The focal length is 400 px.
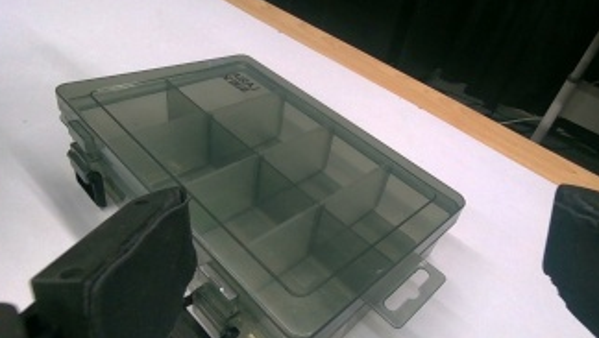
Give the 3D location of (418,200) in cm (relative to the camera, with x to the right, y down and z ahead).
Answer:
(6.5, 1.7, 21.2)

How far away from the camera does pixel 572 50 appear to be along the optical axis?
5.391 feet

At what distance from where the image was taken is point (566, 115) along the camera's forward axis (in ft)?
4.68

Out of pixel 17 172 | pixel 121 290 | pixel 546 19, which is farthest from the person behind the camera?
pixel 546 19

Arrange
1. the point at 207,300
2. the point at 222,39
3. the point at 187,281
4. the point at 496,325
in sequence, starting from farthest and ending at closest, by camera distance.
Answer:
the point at 222,39 → the point at 496,325 → the point at 207,300 → the point at 187,281

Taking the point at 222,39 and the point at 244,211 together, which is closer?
the point at 244,211

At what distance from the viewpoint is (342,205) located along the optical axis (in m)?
0.21

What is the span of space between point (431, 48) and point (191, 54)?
1.60 metres

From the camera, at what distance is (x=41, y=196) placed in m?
0.24

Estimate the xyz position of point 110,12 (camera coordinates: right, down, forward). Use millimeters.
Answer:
(-201, -168, 450)

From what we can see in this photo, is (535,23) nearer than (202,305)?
No

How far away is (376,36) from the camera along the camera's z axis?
4.938 ft

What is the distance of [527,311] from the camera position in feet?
0.72

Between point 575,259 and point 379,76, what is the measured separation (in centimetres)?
42.9

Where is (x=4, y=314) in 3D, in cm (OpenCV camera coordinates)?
(-4.0, 2.0, 5.8)

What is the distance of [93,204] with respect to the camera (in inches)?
9.43

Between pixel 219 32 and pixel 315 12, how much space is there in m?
1.22

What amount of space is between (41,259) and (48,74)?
0.627 feet

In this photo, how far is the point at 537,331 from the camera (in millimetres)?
211

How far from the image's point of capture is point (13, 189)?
0.24 m

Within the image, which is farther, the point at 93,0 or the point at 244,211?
the point at 93,0

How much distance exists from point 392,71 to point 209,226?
1.290 ft

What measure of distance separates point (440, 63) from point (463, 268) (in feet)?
6.58
